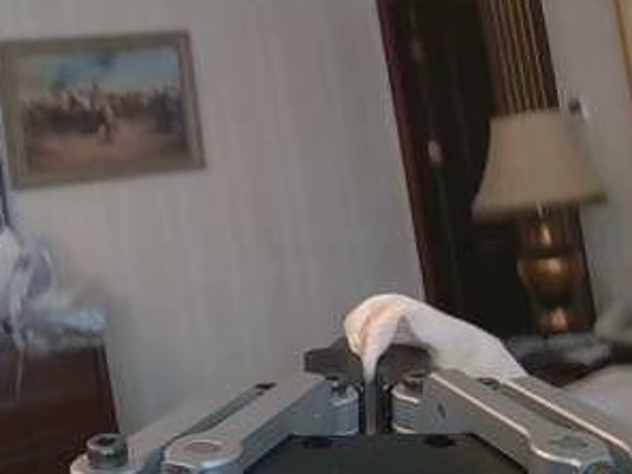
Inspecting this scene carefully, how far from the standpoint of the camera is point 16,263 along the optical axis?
2915mm

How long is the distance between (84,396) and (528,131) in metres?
1.74

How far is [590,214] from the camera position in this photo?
284.9cm

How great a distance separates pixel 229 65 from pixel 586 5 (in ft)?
5.23

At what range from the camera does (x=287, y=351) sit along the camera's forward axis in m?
3.73

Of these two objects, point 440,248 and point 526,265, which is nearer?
point 526,265

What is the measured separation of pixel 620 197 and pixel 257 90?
168.1 centimetres

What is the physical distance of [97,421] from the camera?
296.0 centimetres

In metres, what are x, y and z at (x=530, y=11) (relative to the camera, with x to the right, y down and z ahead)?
(0.758, -0.795, 2.912)

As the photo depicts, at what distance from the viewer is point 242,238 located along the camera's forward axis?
3672 millimetres

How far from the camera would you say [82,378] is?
115.90 inches

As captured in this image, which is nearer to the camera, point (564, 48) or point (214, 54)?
point (564, 48)

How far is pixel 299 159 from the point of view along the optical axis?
377.7cm

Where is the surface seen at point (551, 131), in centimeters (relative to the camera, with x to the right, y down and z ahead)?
(73.9, -33.2, 261.5)

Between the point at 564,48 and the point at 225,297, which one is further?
the point at 225,297

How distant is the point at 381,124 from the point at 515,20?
106.3 cm

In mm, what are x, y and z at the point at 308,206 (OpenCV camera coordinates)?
(-32, -143, 3787)

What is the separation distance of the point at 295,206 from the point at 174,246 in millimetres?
576

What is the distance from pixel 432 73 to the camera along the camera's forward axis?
3.87 meters

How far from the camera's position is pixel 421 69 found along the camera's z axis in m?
3.87

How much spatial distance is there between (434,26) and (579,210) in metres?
1.37
